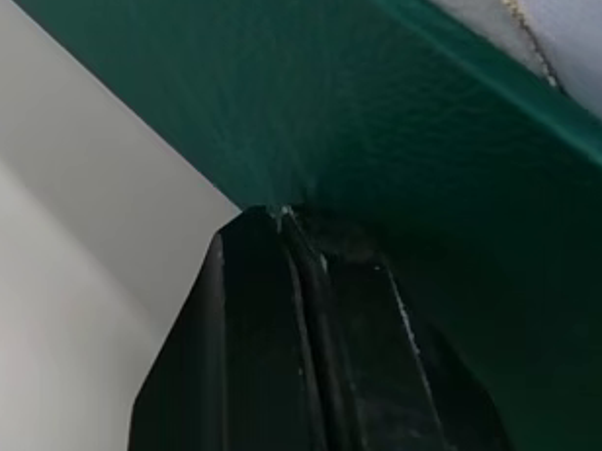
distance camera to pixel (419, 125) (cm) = 7
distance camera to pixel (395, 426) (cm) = 6
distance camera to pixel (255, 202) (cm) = 11
